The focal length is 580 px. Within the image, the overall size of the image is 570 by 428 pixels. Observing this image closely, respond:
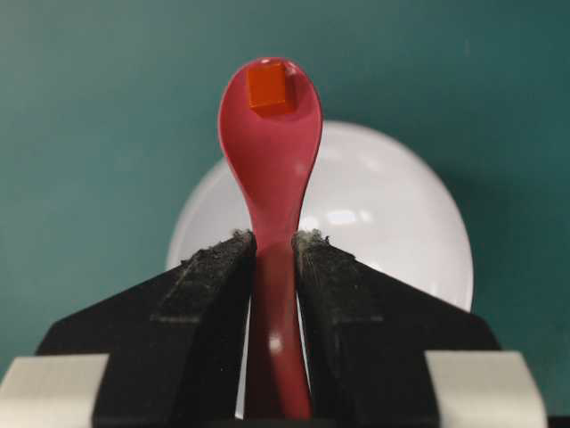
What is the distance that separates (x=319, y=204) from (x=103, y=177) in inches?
6.43

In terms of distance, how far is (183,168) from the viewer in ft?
1.274

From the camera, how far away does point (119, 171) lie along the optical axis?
40.5 cm

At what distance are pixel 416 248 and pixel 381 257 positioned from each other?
0.083 feet

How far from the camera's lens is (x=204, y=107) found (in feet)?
1.302

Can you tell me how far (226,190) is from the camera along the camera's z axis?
1.045 feet

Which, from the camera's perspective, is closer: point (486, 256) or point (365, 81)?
point (486, 256)

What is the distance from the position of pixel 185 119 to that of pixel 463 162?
0.187 metres

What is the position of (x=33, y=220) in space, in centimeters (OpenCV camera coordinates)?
(-17.9, -0.1, 41.7)

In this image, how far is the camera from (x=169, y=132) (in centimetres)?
40.0

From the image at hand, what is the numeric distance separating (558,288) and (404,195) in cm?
9.3

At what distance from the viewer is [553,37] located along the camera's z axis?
33.4cm

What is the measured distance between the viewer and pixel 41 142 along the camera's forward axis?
43.5cm

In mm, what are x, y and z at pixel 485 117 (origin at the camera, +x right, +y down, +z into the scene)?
(118, -61, 334)

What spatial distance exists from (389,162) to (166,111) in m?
0.184

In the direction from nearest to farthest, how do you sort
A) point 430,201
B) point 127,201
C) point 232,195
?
point 430,201, point 232,195, point 127,201

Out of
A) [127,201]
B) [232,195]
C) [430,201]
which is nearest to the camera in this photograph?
[430,201]

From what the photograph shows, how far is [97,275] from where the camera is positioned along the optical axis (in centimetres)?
38.8

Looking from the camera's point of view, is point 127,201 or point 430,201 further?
point 127,201

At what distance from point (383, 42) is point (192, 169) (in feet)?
0.485

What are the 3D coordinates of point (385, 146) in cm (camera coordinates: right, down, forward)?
(5.1, -3.7, 28.3)

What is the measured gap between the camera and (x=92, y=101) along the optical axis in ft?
1.410

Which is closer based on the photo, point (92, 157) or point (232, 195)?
point (232, 195)
